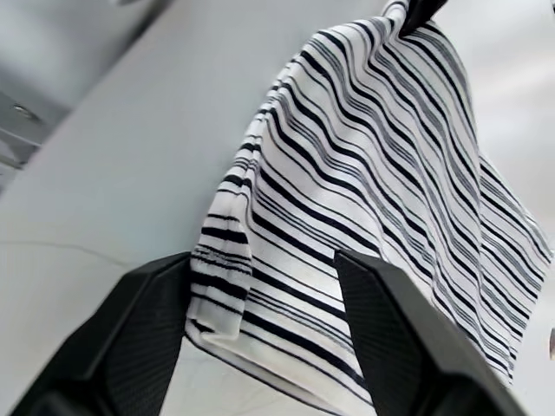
<question>Estimate the distance from the camera to the spot at (156, 155).</question>
<answer>10.3 centimetres.</answer>
<question>Estimate the distance from the camera to the spot at (338, 206).</question>
<answer>12.5 centimetres.</answer>
<question>Estimate the distance from the camera to the spot at (345, 87).</question>
<answer>13.8 centimetres.</answer>
<question>Estimate the distance from the camera to the spot at (307, 197).</question>
<answer>11.8 centimetres.</answer>
<question>Estimate the distance from the camera to the spot at (466, 103).</question>
<answer>18.1 centimetres.</answer>
